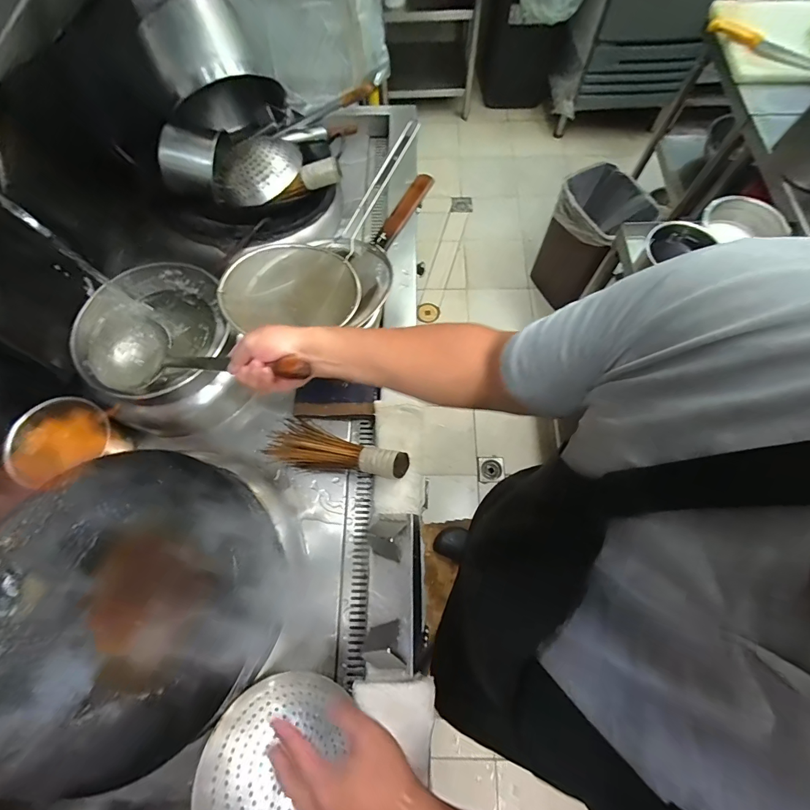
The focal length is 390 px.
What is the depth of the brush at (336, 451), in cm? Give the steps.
Edges: (273, 435), (404, 476)
True size across the view ≈ 27.6 cm
Size in pixels = √((404 - 273)² + (476 - 435)²) = 137 px
Distance from the camera = focal length × true size / size in pixels = 390 × 27.6 / 137 = 78.6 cm
